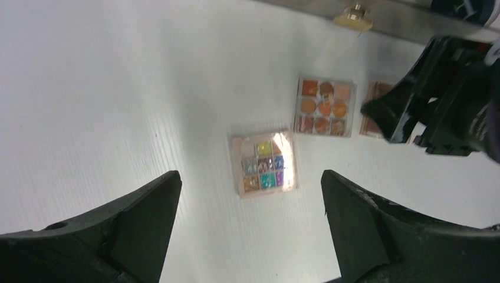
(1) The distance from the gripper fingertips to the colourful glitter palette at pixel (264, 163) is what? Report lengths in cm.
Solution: The colourful glitter palette at pixel (264, 163) lies roughly 15.0 cm from the fingertips.
